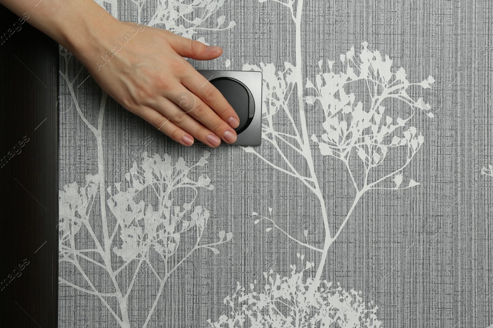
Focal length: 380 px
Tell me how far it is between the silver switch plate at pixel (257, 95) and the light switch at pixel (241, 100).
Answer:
Approx. 18 mm
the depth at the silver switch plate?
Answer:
Approx. 401 mm
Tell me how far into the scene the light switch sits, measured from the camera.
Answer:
Approx. 396 mm
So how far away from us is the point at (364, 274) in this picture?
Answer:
Approx. 416 mm
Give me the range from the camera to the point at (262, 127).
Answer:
Approx. 413 mm
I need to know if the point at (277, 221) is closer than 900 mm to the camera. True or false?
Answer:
True
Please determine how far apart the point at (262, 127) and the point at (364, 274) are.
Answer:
Approx. 195 mm
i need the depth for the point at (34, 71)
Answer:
Approx. 388 mm
